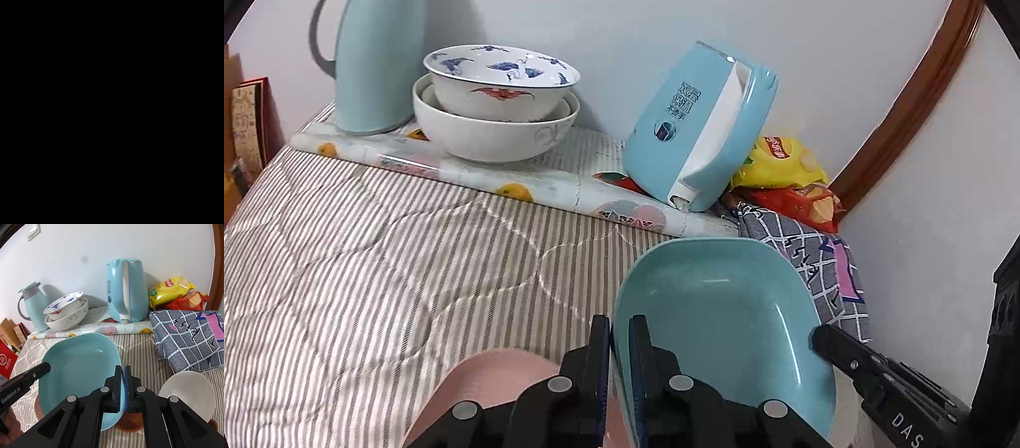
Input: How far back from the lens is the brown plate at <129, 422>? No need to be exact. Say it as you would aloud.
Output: Six inches
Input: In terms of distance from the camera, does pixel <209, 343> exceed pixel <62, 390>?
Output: Yes
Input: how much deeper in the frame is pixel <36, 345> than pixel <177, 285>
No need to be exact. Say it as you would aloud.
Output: Five inches
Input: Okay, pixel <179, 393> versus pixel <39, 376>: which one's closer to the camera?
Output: Pixel <39, 376>
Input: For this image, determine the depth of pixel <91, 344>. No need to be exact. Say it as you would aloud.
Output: Seven inches
